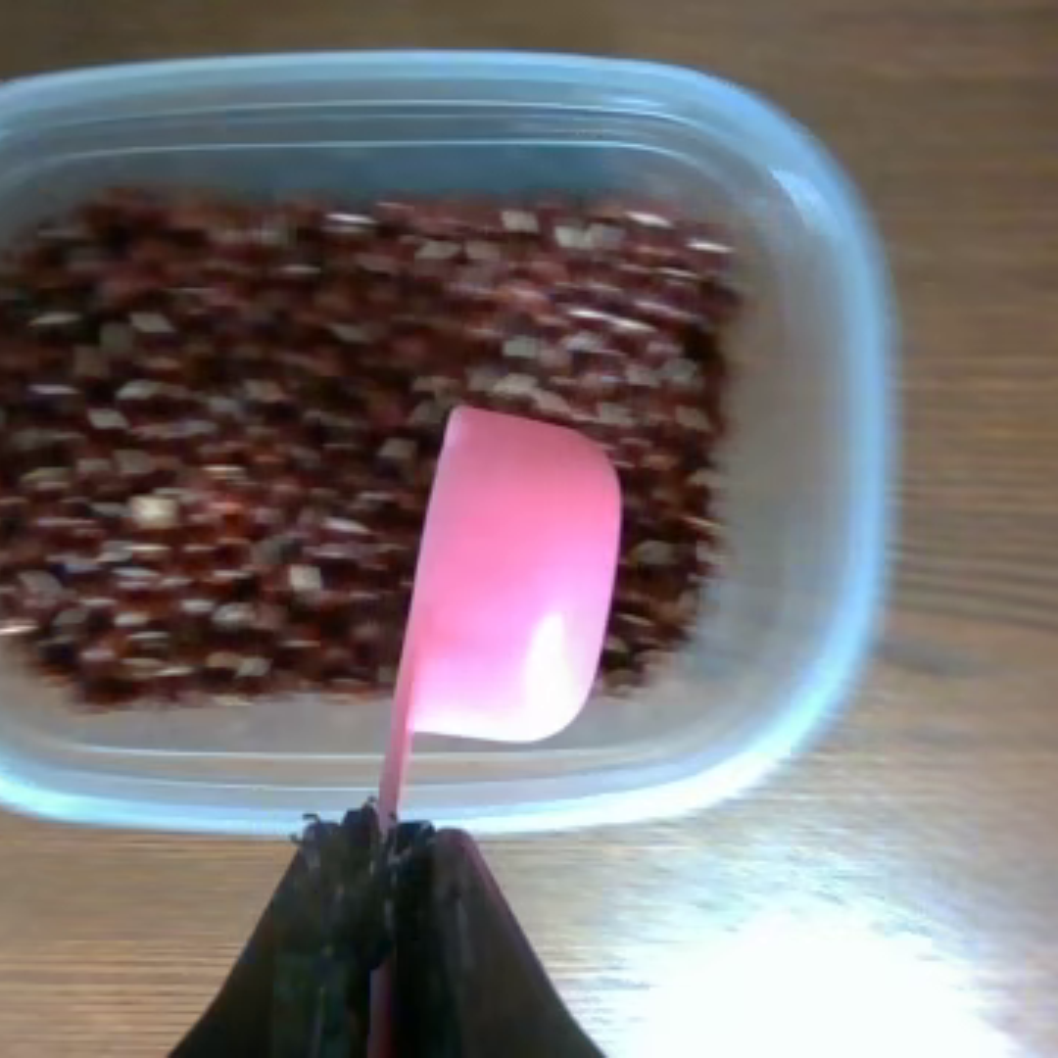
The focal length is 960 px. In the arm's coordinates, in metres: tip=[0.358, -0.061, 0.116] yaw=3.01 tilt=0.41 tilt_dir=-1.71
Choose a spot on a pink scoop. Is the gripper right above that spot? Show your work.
Pink scoop: at (501, 574)
Where the gripper would land: (407, 706)
Error right in the image: about 0.010 m
Error up in the image: about 0.029 m
Image right, in the arm's axes = (cos(yaw), sin(yaw)) = (cos(3.01), sin(3.01)) = (-0.991, 0.131)
Image up, in the arm's axes = (-sin(yaw), cos(yaw)) = (-0.131, -0.991)
Move = error right * image right + error up * image up = 0.010 * (-0.991, 0.131) + 0.029 * (-0.131, -0.991) = (-0.014, -0.027) m
Goal = tip + move = (0.358, -0.061) + (-0.014, -0.027) = (0.344, -0.088) m
Length of the move = sqrt((-0.014)^2 + (-0.027)^2) = 0.030 m
Lined up (within 0.02 m)? 0.030 >= 0.02, so no
